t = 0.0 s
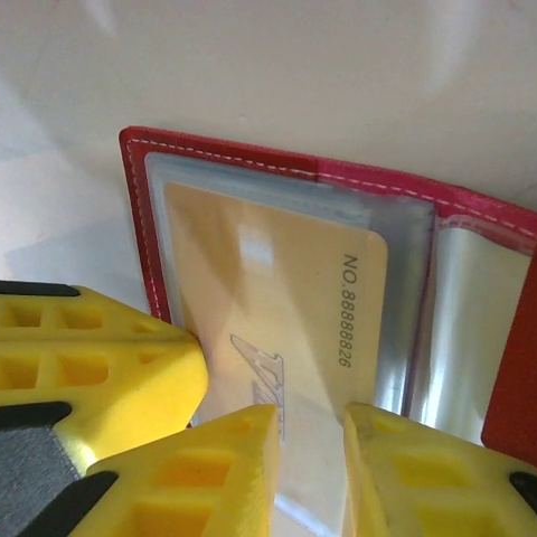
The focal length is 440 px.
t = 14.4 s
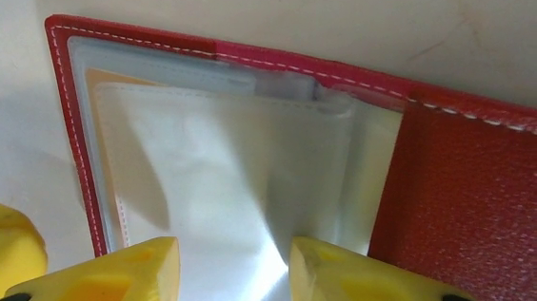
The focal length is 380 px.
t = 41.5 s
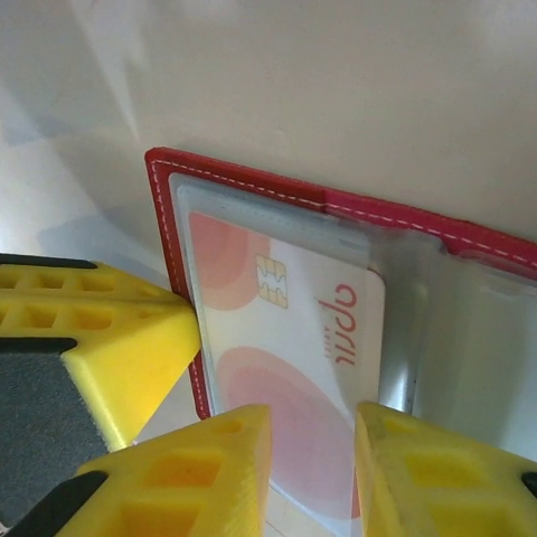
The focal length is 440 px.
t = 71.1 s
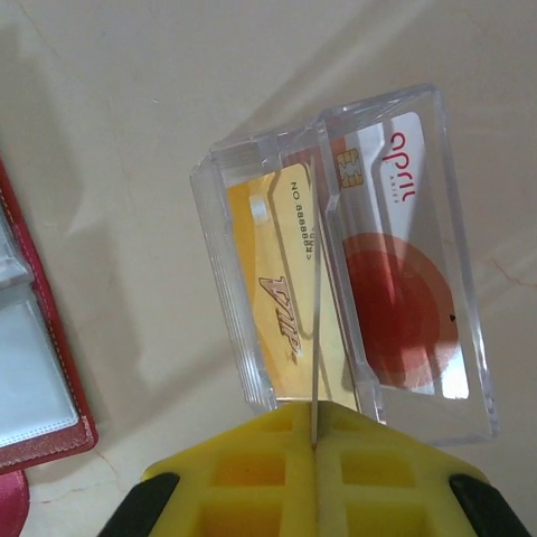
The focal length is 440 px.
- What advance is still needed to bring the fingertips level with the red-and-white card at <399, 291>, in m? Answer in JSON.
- {"estimate_m": 0.051}
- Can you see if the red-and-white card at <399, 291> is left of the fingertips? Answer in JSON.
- {"estimate": false}
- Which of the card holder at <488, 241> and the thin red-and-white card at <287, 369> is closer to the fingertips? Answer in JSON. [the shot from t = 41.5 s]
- {"estimate": "thin red-and-white card"}
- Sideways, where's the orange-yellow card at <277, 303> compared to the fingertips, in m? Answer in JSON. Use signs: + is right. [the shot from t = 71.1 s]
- {"right_m": -0.013}
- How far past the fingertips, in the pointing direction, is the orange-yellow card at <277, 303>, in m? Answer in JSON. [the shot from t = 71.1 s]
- {"estimate_m": 0.066}
